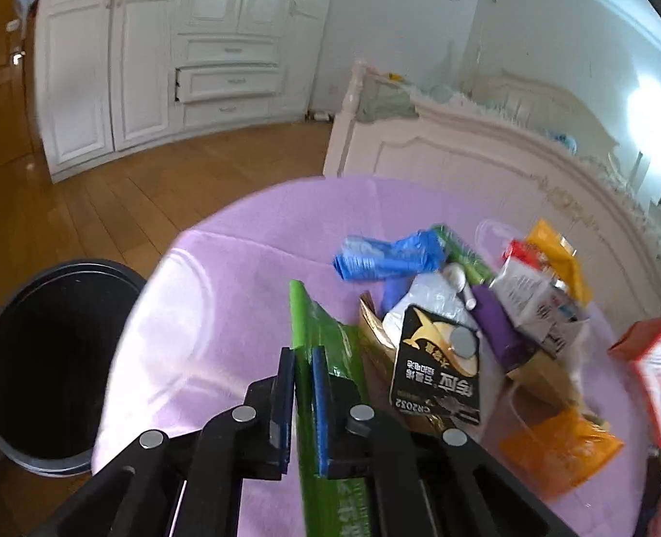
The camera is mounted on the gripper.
At which pixel can you see the purple worktop, and how far away, in inches?
(213, 309), 7 inches

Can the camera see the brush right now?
Nope.

Do you have the green packet in sight?
Yep.

